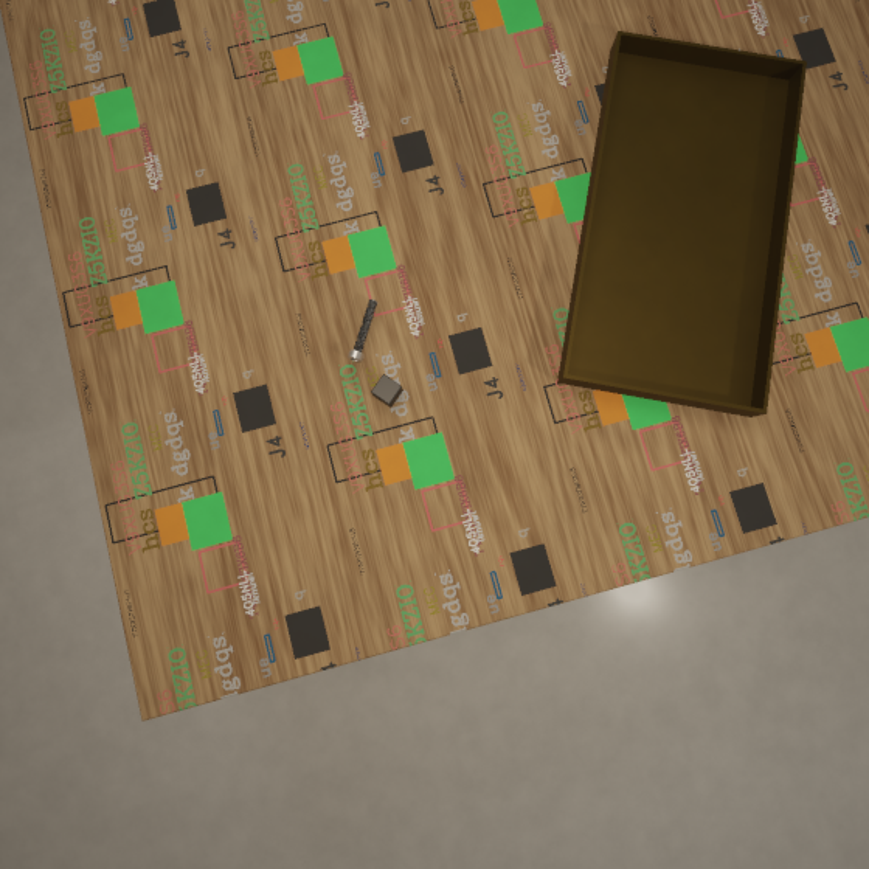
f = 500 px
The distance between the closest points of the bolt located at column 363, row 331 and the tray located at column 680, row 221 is 20 centimetres.
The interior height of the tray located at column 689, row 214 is 2 centimetres.
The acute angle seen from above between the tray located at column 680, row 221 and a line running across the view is 80°.
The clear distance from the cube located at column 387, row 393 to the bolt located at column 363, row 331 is 3 centimetres.
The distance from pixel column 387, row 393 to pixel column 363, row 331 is 7 centimetres.
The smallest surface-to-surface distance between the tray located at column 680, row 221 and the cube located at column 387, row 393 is 16 centimetres.
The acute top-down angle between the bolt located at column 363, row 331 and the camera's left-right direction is 73°.
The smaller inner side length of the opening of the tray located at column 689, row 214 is 19 centimetres.
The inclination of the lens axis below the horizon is 84°.
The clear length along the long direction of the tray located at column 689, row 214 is 38 centimetres.
